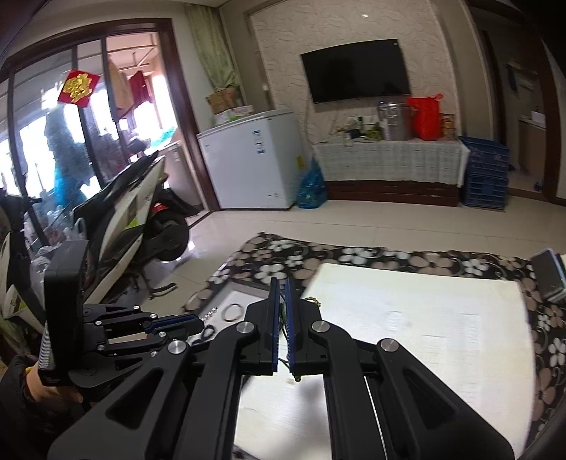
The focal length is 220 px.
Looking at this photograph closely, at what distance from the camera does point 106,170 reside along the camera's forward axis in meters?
1.29

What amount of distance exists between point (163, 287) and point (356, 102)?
6.747 ft

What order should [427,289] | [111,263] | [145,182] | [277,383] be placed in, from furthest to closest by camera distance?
1. [145,182]
2. [111,263]
3. [427,289]
4. [277,383]

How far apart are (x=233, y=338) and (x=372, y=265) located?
1.405 ft

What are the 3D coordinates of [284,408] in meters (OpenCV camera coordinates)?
(0.005, 0.172, 0.161)

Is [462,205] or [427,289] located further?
[462,205]

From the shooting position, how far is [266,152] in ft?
5.25

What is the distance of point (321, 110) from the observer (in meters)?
1.75

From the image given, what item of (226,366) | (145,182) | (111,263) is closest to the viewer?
(226,366)

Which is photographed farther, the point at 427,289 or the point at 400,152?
the point at 400,152

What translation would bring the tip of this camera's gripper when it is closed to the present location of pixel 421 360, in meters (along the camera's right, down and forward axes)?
(0.145, 0.095, 0.031)

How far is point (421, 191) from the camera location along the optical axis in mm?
1349

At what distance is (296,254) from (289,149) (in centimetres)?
144.2

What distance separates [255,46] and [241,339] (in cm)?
246.1

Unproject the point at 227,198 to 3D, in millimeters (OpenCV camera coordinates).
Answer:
(-509, -334, 2079)

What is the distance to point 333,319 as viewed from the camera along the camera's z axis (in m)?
0.24

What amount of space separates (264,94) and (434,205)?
1873mm

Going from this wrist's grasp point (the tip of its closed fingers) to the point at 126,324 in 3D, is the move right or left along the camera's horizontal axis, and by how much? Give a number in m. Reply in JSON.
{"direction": "left", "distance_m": 0.150}

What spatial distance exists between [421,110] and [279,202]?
4.412ft

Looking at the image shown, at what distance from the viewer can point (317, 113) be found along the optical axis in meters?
1.79

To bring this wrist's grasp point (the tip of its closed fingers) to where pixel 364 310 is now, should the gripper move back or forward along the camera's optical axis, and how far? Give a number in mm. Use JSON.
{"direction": "forward", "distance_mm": 114}

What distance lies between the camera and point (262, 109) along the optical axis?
198.5cm

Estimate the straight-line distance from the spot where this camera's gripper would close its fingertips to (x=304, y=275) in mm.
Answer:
349

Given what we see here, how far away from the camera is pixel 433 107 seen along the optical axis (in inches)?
39.78

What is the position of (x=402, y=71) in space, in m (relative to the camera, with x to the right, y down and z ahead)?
(0.985, -1.293, 1.174)

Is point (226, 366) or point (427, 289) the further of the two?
point (427, 289)

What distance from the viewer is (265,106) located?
6.413 ft
